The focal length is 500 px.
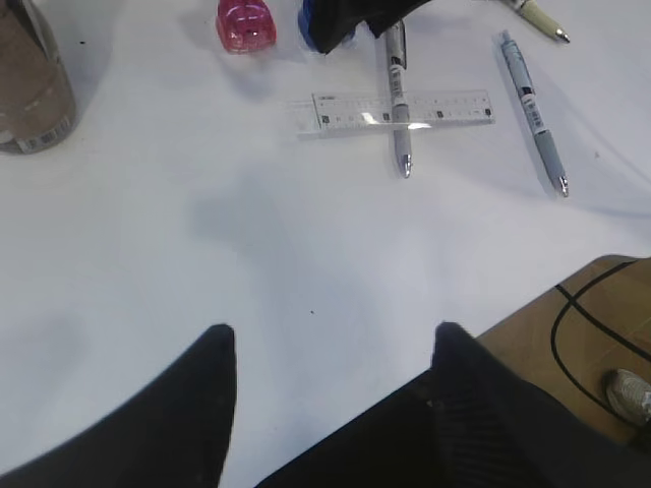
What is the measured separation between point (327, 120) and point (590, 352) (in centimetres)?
118.1

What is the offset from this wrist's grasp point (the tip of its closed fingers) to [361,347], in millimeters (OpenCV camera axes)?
(21, 46, 205)

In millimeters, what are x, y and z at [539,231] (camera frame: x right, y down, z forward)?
(166, 3, 392)

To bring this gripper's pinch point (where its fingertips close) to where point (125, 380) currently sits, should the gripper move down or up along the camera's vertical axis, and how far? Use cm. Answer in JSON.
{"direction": "down", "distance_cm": 5.4}

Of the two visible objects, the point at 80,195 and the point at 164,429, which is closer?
the point at 164,429

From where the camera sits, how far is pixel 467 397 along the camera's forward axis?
9.5cm

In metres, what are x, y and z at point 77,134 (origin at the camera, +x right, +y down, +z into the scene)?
(-0.151, -0.057, 0.308)

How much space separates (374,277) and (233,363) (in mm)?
230

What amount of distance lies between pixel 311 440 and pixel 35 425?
150 millimetres

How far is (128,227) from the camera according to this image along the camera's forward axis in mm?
302

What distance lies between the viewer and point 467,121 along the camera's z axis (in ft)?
1.30

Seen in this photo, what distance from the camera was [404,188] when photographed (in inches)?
14.39

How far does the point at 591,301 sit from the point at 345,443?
46.53 inches

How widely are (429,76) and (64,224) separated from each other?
0.927ft

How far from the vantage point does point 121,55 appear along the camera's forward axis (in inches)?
12.95

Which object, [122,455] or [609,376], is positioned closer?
[122,455]

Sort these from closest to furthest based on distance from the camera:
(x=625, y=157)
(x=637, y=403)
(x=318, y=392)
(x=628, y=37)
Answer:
(x=318, y=392)
(x=625, y=157)
(x=628, y=37)
(x=637, y=403)

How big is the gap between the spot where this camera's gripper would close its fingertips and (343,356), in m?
0.21

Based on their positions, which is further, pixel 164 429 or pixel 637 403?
pixel 637 403

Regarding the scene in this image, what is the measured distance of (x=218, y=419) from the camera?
10.2 centimetres

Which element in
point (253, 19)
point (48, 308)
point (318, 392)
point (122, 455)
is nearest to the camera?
point (122, 455)

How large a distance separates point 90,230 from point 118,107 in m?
0.08

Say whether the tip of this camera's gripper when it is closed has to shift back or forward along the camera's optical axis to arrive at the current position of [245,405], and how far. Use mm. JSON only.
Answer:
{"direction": "forward", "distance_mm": 176}

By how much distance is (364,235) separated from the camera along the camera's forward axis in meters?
0.35

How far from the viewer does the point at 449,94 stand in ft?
1.29

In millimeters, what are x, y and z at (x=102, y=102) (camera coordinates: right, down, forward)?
(-141, -79, 317)

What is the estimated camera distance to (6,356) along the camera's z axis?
0.877 feet
